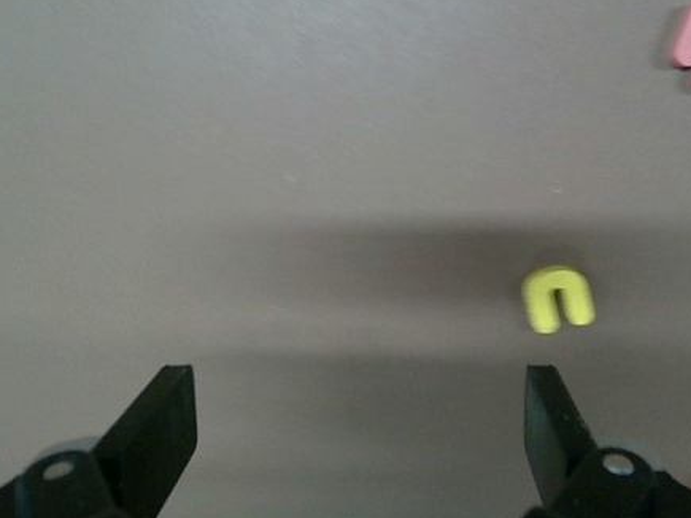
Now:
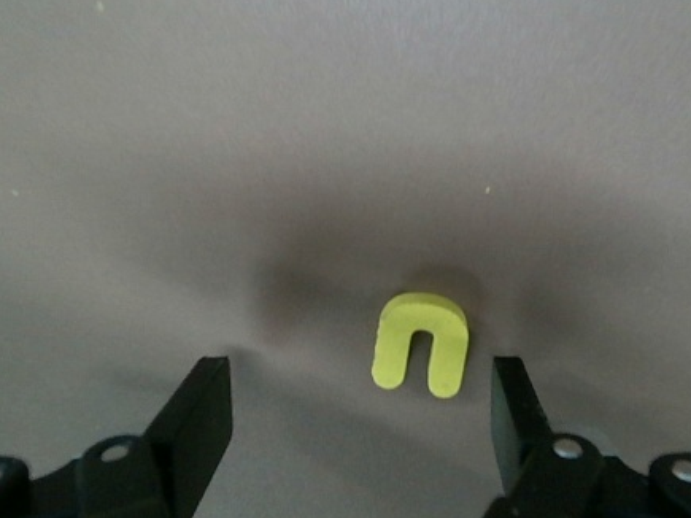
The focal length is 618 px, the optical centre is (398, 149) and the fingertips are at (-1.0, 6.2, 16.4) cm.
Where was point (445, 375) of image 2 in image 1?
[582, 311]
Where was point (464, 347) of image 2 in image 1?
[586, 289]
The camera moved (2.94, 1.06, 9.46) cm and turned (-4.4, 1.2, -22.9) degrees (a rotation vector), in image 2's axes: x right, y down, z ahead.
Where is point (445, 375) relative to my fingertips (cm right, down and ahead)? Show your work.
Same point in image 1: (582, 311)
Lens distortion: small
Corrected for the turn = (582, 311) rotated by (4.4, -1.2, 22.9) degrees = (499, 316)
Shift in y = 316 - 375 = -59 px
Pixels from centre = 316 - 149 = 167 px
Depth = (focal length * move down - pixels from centre * move ahead) / shift = (618 * 1.06 - 167 * 9.46) / (-59) = (655.08 - 1579.82) / (-59) = -924.74 / (-59) = 15.7 cm
Right of the camera = (x - centre x) * depth / focal length = (445 - 398) * 15.7 / 618 = 1.2 cm
Down from the camera = (y - centre y) * depth / focal length = (375 - 149) * 15.7 / 618 = 5.7 cm
Offset = (right, down, depth) - fingertips = (1.2, 5.7, 15.7) - (-1.0, 6.2, 16.4) = (2.2, -0.5, -0.7) cm
Between the fingers? maybe
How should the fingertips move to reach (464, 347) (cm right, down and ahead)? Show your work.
Same point in image 1: (586, 289)
Lens distortion: small
Corrected for the turn = (586, 289) rotated by (4.4, -1.2, 22.9) degrees = (511, 298)
Shift in y = 298 - 347 = -49 px
Pixels from centre = 298 - 149 = 149 px
Depth = (focal length * move down - pixels from centre * move ahead) / shift = (618 * 1.06 - 149 * 9.46) / (-49) = (655.08 - 1409.54) / (-49) = -754.46 / (-49) = 15.4 cm
Right of the camera = (x - centre x) * depth / focal length = (464 - 398) * 15.4 / 618 = 1.6 cm
Down from the camera = (y - centre y) * depth / focal length = (347 - 149) * 15.4 / 618 = 4.9 cm
Offset = (right, down, depth) - fingertips = (1.6, 4.9, 15.4) - (-1.0, 6.2, 16.4) = (2.6, -1.3, -1.0) cm
Between the fingers? maybe
